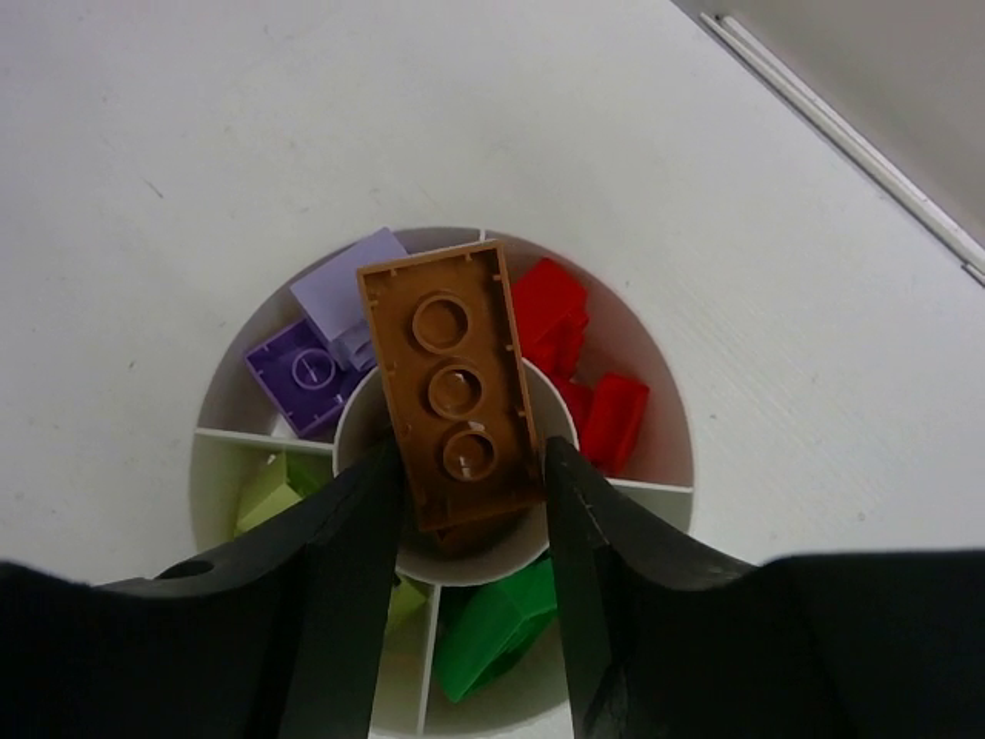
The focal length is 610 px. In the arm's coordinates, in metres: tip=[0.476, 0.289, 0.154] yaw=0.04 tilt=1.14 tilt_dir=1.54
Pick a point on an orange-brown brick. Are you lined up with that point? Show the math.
Orange-brown brick: at (451, 393)
Where the gripper would land, going straight down: (474, 452)
Gap right in the image ≈ -0.007 m
Gap up in the image ≈ 0.011 m
Image right, in the arm's axes = (cos(yaw), sin(yaw)) = (cos(0.04), sin(0.04)) = (0.999, 0.040)
Image up, in the arm's axes = (-sin(yaw), cos(yaw)) = (-0.040, 0.999)
Move = gap right × image right + gap up × image up = -0.007 × (0.999, 0.040) + 0.011 × (-0.040, 0.999) = (-0.007, 0.011) m
Target = tip + move = (0.476, 0.289) + (-0.007, 0.011) = (0.469, 0.300) m
Length of the move = √((-0.007)² + 0.011²) = 0.013 m
Lined up (within 0.02 m)? 0.013 < 0.02, so yes
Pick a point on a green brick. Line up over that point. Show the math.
Green brick: at (493, 615)
Where the gripper would land, going straight down: (474, 452)
Gap right in the image ≈ 0.008 m
Gap up in the image ≈ -0.041 m
Image right, in the arm's axes = (cos(yaw), sin(yaw)) = (cos(0.04), sin(0.04)) = (0.999, 0.040)
Image up, in the arm's axes = (-sin(yaw), cos(yaw)) = (-0.040, 0.999)
Move = gap right × image right + gap up × image up = 0.008 × (0.999, 0.040) + (-0.041) × (-0.040, 0.999) = (0.010, -0.041) m
Target = tip + move = (0.476, 0.289) + (0.010, -0.041) = (0.486, 0.248) m
Length of the move = √(0.010² + (-0.041)²) = 0.042 m
Already lined up (within 0.02 m)? 0.042 ≥ 0.02, so no
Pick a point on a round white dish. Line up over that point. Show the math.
Round white dish: at (677, 461)
Where the gripper would land, going straight down: (474, 452)
Gap right in the image ≈ 0.066 m
Gap up in the image ≈ 0.001 m
Image right, in the arm's axes = (cos(yaw), sin(yaw)) = (cos(0.04), sin(0.04)) = (0.999, 0.040)
Image up, in the arm's axes = (-sin(yaw), cos(yaw)) = (-0.040, 0.999)
Move = gap right × image right + gap up × image up = 0.066 × (0.999, 0.040) + 0.001 × (-0.040, 0.999) = (0.066, 0.004) m
Target = tip + move = (0.476, 0.289) + (0.066, 0.004) = (0.542, 0.293) m
Length of the move = √(0.066² + 0.004²) = 0.066 m
Already lined up (within 0.02 m)? 0.066 ≥ 0.02, so no
